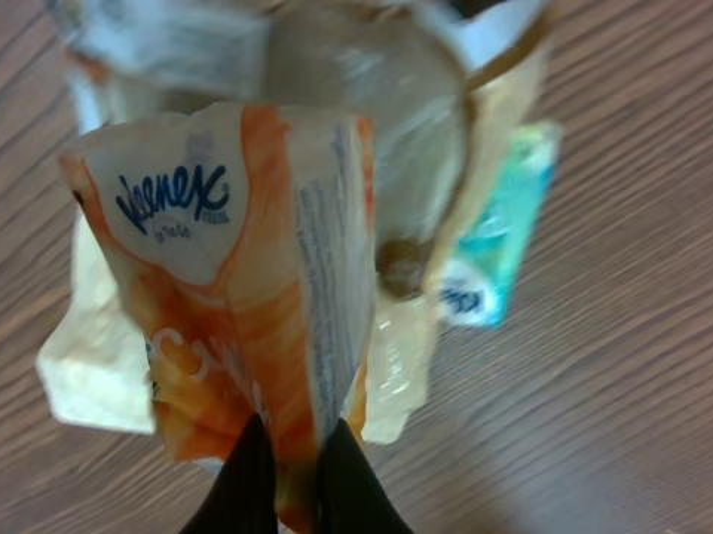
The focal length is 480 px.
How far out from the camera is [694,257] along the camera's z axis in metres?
0.22

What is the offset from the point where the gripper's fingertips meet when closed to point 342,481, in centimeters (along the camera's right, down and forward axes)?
(0.7, -0.5, -2.8)

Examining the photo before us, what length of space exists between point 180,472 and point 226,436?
0.501 feet

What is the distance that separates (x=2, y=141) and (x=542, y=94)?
0.615ft

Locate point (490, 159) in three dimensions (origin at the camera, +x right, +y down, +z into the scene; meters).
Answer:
(0.038, -0.031, 0.142)

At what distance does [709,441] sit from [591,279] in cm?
13.7

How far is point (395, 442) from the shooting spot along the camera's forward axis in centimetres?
23.8

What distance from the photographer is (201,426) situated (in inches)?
3.89

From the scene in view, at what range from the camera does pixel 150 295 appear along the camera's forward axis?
0.09 meters

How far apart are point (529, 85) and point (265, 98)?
7.1 centimetres

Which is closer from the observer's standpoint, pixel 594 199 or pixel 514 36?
pixel 514 36

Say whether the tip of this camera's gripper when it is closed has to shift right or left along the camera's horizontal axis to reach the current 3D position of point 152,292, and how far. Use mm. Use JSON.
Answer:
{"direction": "left", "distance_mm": 29}

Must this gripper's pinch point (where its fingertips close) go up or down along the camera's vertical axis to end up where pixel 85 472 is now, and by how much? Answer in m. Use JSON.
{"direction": "down", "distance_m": 0.062}

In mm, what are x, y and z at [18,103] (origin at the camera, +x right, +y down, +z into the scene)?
(-110, -54, 146)

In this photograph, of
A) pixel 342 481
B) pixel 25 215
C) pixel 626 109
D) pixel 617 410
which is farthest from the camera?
pixel 617 410

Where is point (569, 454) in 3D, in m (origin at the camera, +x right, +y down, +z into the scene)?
(0.110, 0.098, 0.262)

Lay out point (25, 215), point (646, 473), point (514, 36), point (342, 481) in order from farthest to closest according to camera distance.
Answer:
point (646, 473), point (25, 215), point (514, 36), point (342, 481)

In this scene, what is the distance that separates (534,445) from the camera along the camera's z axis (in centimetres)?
25.4

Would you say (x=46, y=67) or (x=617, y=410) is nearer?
(x=46, y=67)

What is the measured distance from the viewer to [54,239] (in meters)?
0.17

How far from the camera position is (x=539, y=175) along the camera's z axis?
159 mm

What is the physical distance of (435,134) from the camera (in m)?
0.14

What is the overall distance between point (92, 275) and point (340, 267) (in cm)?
12.5

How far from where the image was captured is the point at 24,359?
0.18m

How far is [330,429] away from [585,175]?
0.16m

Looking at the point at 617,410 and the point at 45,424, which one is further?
the point at 617,410

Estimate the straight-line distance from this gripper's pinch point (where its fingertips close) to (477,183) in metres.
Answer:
0.09
